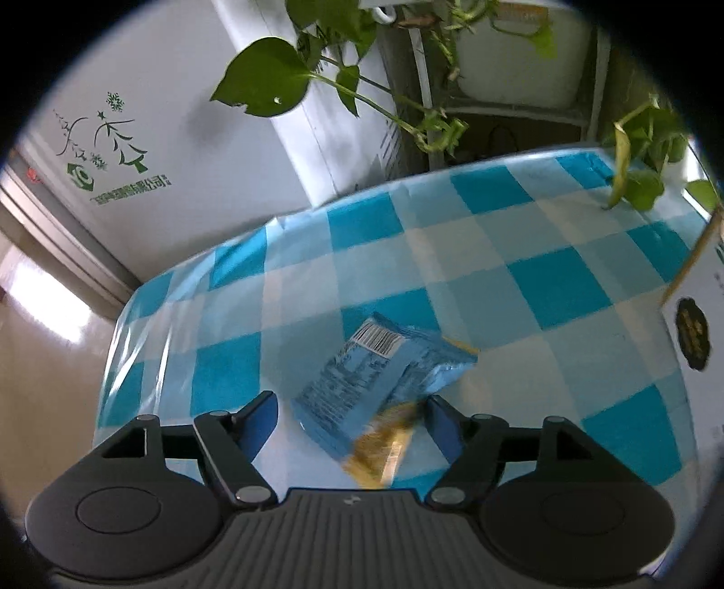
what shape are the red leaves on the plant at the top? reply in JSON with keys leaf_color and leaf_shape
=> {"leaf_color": "green, not red", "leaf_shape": "heart-shaped"}
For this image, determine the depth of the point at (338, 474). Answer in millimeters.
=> 153mm
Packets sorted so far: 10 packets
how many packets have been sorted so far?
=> 10 packets
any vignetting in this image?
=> yes, dark rounded corners
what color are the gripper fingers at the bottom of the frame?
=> The gripper fingers are black.
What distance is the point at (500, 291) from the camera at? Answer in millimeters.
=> 190mm
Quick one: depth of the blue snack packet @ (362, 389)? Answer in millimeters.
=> 133mm
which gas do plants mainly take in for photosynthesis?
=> carbon dioxide
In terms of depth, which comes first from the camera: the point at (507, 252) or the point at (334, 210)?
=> The point at (507, 252)
